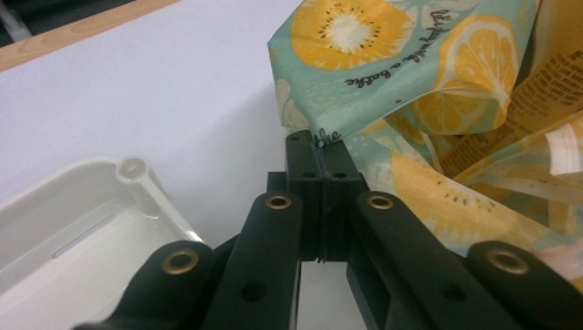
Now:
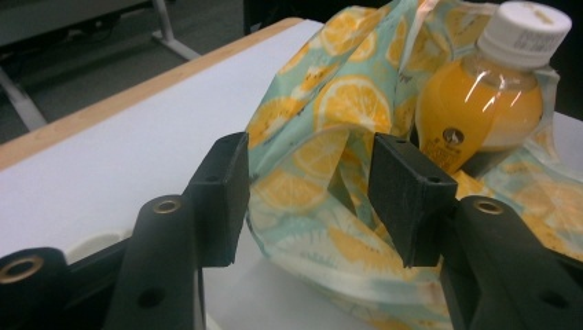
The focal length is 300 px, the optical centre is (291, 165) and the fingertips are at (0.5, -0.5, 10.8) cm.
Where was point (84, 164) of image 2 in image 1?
[76, 82]
